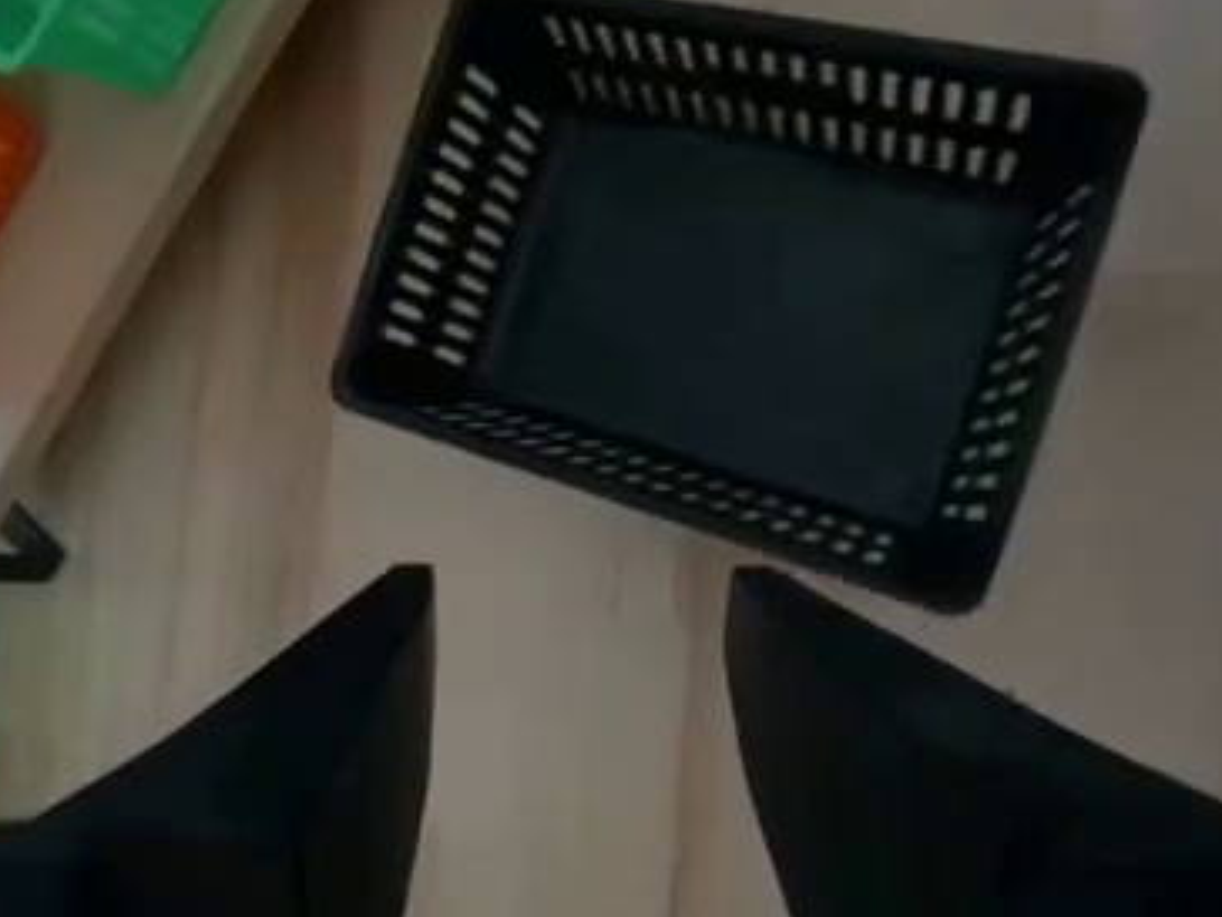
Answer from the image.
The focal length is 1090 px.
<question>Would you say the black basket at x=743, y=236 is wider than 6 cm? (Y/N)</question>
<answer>Y.</answer>
